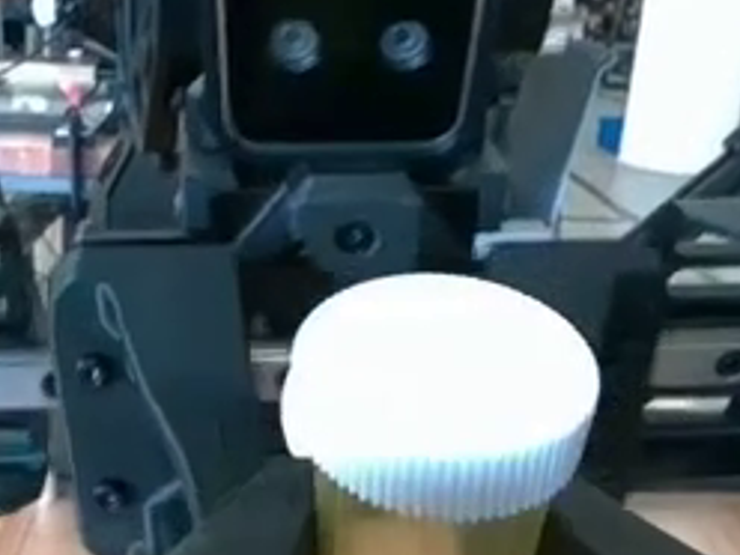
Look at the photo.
| the white cap near 443,374 distance from lens (centimetres) | 8.8 |
| the white cap near 443,374 width across (centimetres) | 2.7 |
